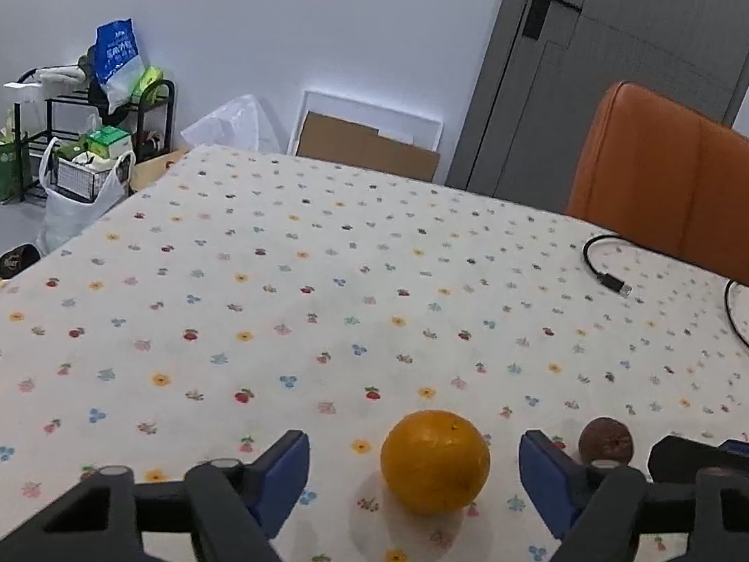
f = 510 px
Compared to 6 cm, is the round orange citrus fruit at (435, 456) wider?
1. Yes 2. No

2.

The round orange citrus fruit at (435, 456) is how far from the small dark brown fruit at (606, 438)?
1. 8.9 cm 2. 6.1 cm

1.

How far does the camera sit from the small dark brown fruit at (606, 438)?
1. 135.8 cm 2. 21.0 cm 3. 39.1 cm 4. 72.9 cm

2.

